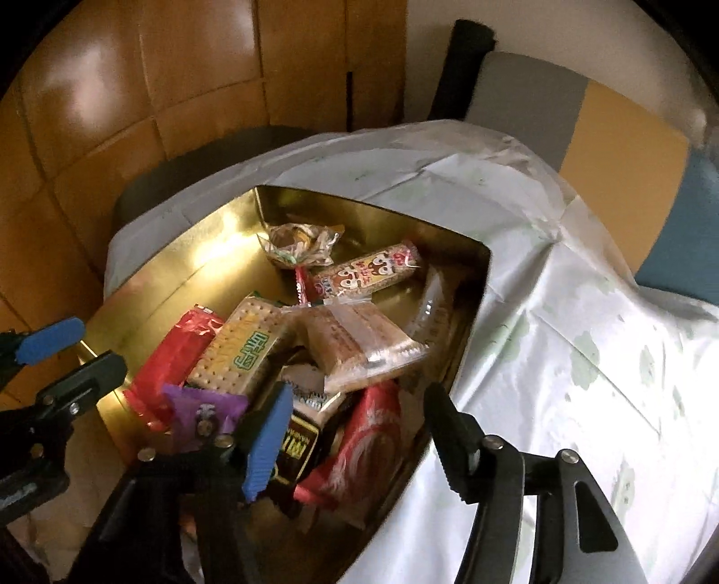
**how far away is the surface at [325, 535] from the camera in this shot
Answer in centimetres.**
12.4 cm, roughly.

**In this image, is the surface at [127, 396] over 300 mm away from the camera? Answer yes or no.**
no

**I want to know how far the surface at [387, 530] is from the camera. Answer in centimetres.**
I'd estimate 12.9 cm.

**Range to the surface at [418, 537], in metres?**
About 0.125 m from the camera.

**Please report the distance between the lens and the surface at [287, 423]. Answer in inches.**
The depth is 4.2 in.

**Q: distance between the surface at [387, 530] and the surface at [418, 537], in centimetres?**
That's roughly 2.0 cm.

